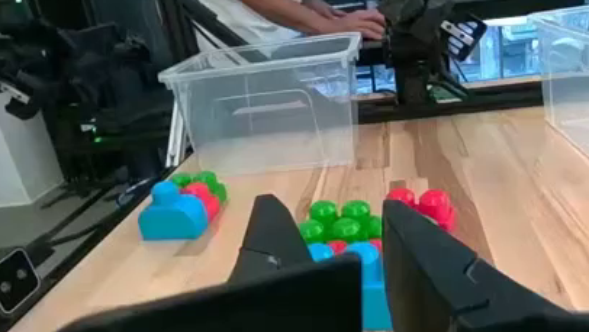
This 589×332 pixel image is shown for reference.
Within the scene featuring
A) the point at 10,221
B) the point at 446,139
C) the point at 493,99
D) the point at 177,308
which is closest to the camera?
the point at 177,308

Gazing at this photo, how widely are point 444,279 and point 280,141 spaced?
555 mm

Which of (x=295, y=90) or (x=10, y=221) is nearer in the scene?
(x=295, y=90)

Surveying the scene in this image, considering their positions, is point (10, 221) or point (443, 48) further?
point (10, 221)

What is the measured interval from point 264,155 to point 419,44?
28.8cm

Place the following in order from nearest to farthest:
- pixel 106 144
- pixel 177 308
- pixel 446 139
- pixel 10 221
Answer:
pixel 177 308
pixel 446 139
pixel 106 144
pixel 10 221

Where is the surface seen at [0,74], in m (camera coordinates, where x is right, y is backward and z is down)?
(-0.440, -0.748, -0.139)

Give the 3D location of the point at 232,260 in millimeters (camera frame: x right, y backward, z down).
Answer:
(-56, -459, 88)

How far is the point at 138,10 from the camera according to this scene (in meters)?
2.80

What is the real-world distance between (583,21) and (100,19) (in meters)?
2.50

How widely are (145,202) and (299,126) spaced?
219mm

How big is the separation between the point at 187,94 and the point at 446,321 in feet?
1.87

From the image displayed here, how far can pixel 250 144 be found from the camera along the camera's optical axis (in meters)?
0.63

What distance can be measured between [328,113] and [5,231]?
2757 millimetres

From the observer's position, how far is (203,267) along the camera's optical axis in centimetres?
45.5

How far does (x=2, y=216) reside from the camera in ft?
9.83

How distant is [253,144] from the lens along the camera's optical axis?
63.0cm

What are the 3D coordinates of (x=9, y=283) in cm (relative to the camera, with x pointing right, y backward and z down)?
(-23.8, -42.8, 9.8)

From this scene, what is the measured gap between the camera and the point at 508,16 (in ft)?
3.25

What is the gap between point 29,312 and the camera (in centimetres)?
44.2

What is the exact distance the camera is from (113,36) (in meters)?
0.90

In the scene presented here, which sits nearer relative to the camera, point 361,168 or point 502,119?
point 361,168

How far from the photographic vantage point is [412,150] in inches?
24.59
